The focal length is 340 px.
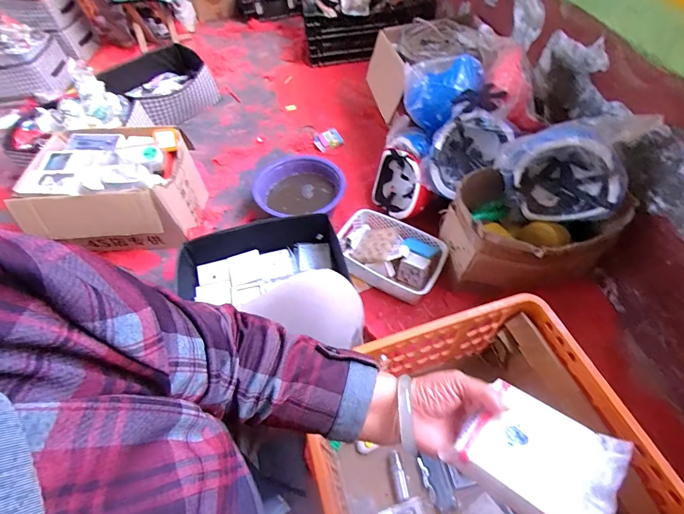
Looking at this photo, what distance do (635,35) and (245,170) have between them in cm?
123.5

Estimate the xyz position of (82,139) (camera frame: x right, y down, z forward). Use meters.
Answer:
(-0.813, -0.368, 1.072)

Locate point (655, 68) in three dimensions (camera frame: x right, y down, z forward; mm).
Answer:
(638, -383, 697)

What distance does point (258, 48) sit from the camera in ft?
7.145

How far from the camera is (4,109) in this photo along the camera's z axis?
6.126 ft

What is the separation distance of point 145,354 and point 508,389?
32.9cm

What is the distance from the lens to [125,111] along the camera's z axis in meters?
1.410

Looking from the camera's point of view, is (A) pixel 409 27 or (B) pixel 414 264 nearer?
(B) pixel 414 264

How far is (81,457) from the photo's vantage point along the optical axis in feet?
0.553

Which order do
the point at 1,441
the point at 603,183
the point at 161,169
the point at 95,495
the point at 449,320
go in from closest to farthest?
1. the point at 1,441
2. the point at 95,495
3. the point at 449,320
4. the point at 603,183
5. the point at 161,169

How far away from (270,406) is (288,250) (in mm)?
695

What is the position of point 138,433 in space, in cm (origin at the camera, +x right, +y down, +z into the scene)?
(-11.8, 10.2, 19.8)

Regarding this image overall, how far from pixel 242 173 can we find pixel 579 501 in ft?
4.551

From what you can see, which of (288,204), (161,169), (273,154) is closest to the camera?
(161,169)

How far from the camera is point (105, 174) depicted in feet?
3.026

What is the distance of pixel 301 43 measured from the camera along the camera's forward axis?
1.876 meters

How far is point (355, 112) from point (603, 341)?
4.089ft

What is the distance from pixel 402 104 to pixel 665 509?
986mm

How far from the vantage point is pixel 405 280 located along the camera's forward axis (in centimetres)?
95.7

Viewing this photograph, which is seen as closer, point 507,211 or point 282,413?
point 282,413

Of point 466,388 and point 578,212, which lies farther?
point 578,212

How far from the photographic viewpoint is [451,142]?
963mm

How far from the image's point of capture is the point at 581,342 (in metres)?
0.968
